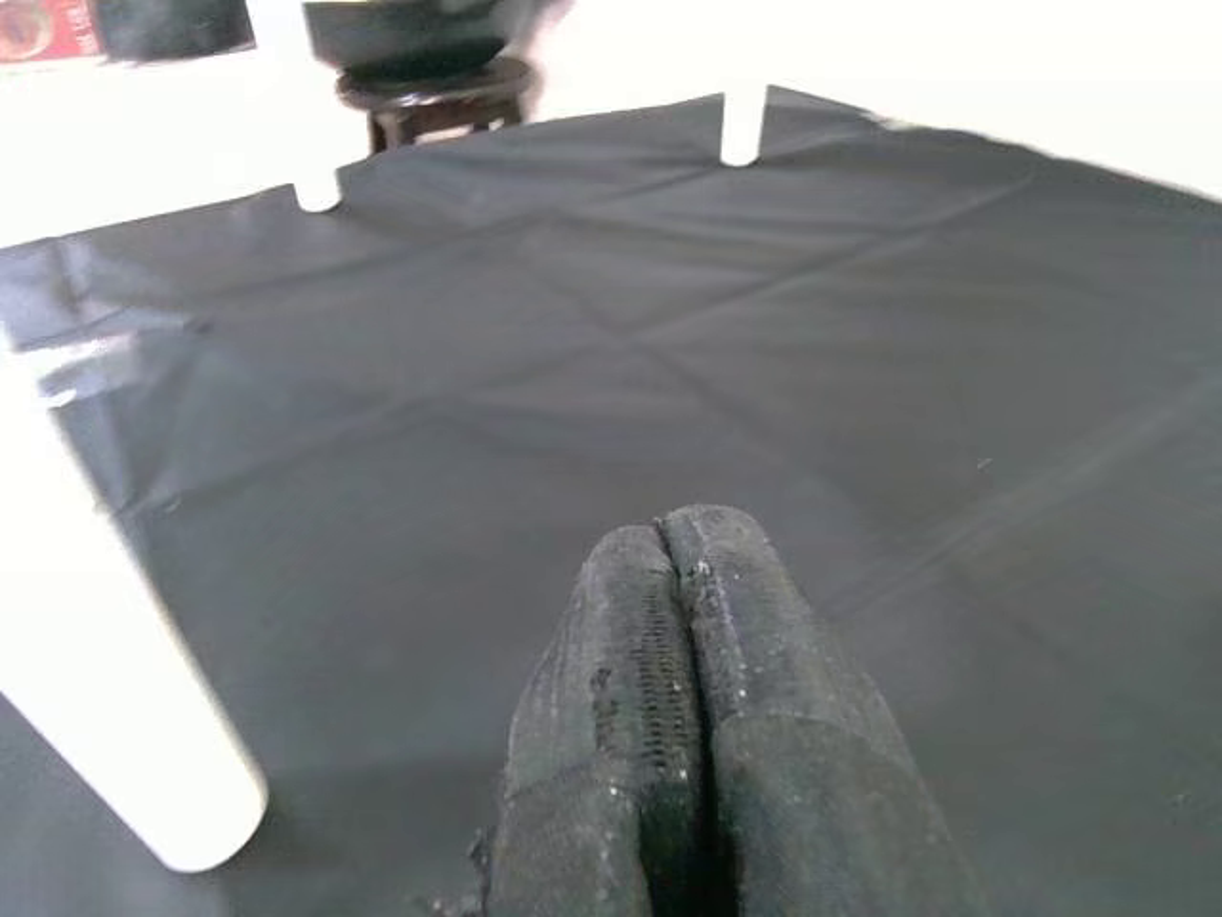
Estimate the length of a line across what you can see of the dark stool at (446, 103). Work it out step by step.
Physical size ≈ 19.7 cm
Opposite edges: (368, 112), (522, 96)
Size in the image = sqrt((522 - 368)^2 + (112 - 96)^2) = 155 px
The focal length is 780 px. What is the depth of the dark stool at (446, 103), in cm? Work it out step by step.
Depth = focal length * physical size / size in the image = 780 * 19.7 / 155 = 99.1 cm
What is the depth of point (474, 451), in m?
0.367
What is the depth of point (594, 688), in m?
0.065
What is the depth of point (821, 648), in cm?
6.9
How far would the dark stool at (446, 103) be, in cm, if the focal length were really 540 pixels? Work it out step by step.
Depth = focal length * physical size / size in the image = 540 * 19.7 / 155 = 68.6 cm
